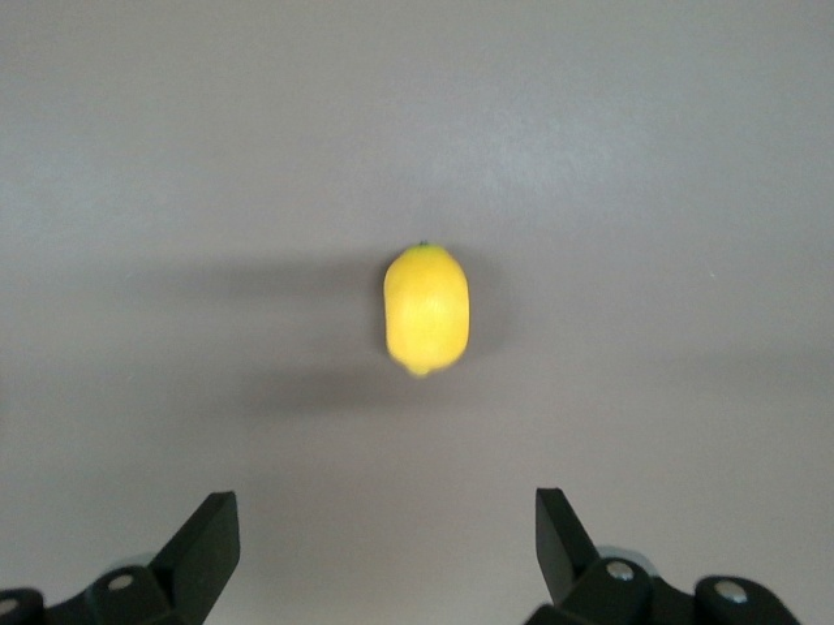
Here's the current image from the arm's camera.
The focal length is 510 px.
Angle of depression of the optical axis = 78 degrees
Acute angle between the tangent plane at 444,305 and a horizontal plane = 25 degrees
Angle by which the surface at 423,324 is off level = 4 degrees
